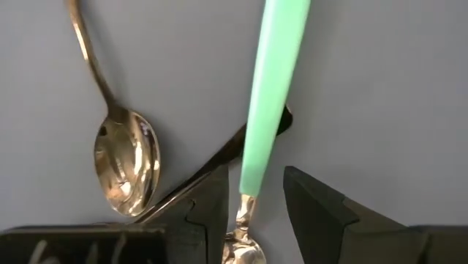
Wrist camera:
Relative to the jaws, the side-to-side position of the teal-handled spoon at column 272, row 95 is 0.6 cm right.
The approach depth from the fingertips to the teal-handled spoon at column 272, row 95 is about 0.8 cm.
